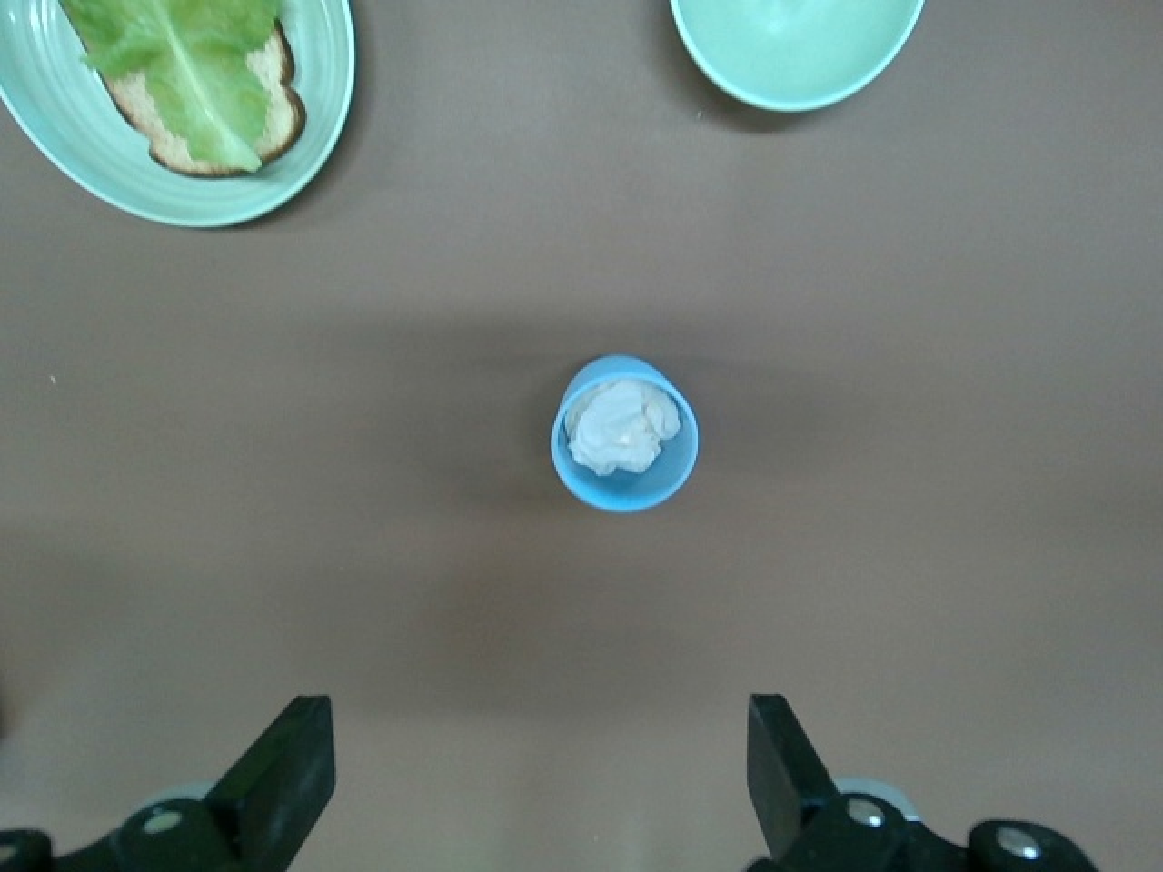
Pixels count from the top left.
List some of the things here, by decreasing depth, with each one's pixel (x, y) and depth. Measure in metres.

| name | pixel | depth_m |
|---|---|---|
| white crumpled tissue | [618, 424] | 0.417 |
| blue cup | [669, 473] | 0.406 |
| mint green plate | [773, 55] | 0.398 |
| mint green plate | [62, 106] | 0.394 |
| bread slice | [273, 64] | 0.389 |
| green lettuce leaf | [191, 55] | 0.367 |

